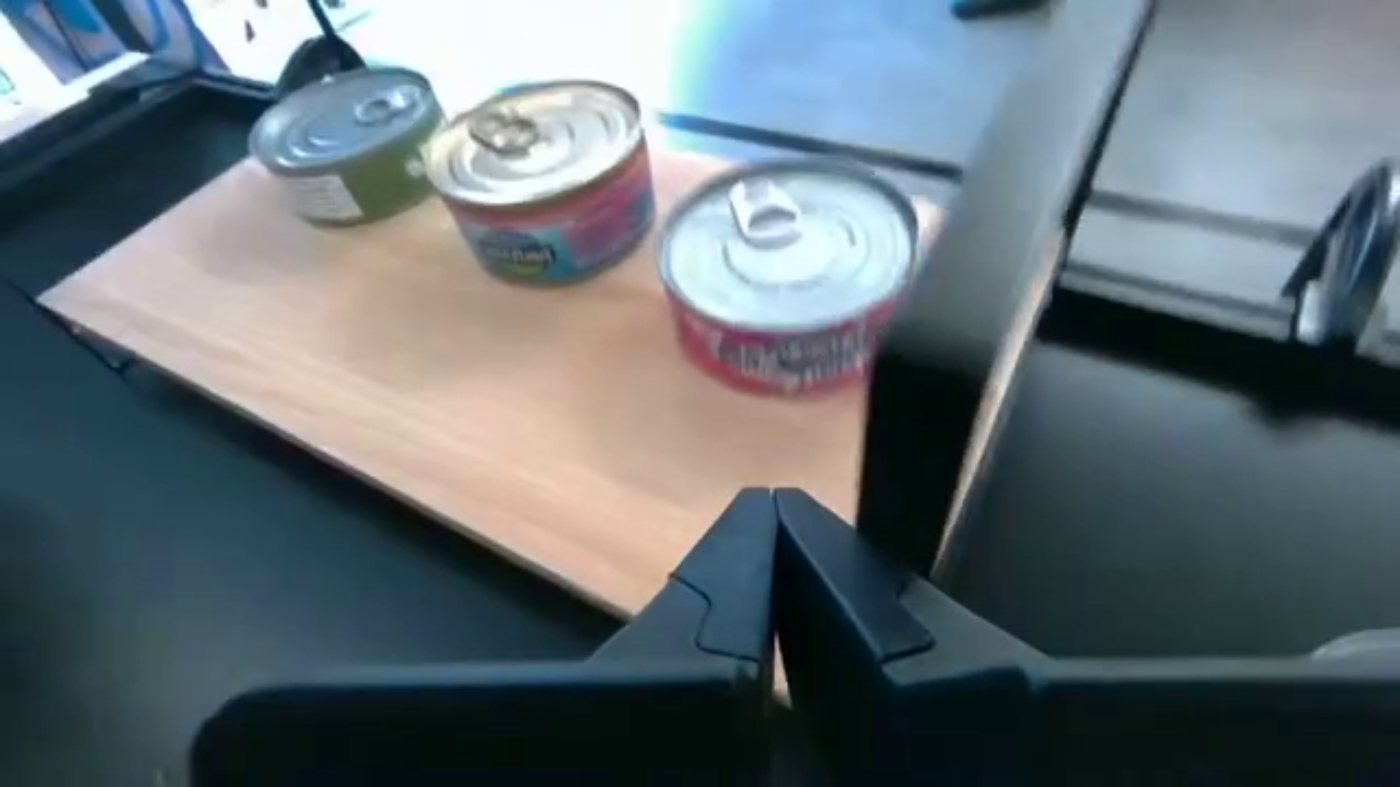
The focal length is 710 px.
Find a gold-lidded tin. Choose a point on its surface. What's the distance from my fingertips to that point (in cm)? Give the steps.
Where the fingertips would meet: at (785, 516), depth ≈ 10.9 cm
Gold-lidded tin: at (543, 180), depth ≈ 25.3 cm
Forward = object depth − fingertip depth = 25.3 − 10.9 = 14.4 cm
Right of the fingertips ≈ -7.2 cm
Down from the fingertips ≈ -9.5 cm
Total distance = √(forward² + right² + down²) = √(14.4² + (-7.2)² + (-9.5)²) = 18.7 cm
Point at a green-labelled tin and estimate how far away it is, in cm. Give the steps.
Position in the image: (346, 149)
Edge pixels: (283, 183), (437, 105)
Size in pixels = √((437 − 283)² + (183 − 105)²) = 173 px
True size ≈ 7.5 cm
Depth = focal length × true size ÷ size in pixels = 710 × 7.5 ÷ 173 = 30.8 cm
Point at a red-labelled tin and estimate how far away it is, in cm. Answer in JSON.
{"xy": [790, 278], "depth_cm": 21.9}
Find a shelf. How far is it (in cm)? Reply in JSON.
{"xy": [416, 416], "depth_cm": 24.6}
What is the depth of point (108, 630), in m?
0.256
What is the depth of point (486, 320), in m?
0.273
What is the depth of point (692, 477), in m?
0.216
